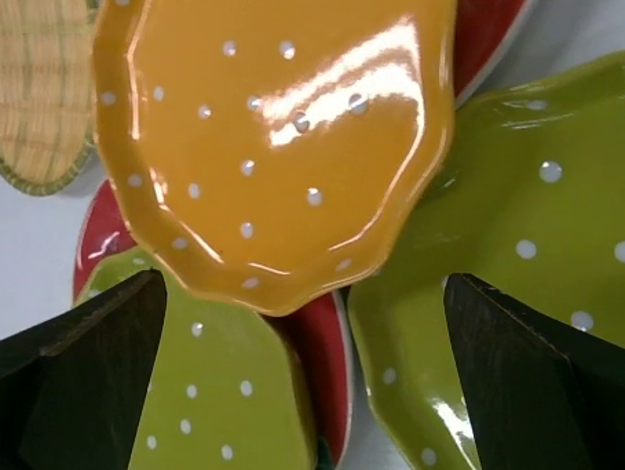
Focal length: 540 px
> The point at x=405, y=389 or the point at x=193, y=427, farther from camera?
the point at x=193, y=427
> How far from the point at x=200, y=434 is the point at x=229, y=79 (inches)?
~7.3 inches
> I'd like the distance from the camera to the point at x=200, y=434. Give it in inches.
~11.5 inches
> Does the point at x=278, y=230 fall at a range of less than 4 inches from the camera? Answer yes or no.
no
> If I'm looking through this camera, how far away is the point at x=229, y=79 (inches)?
~9.3 inches
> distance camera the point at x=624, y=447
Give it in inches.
~2.6 inches
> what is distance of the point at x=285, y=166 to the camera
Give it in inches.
~8.9 inches
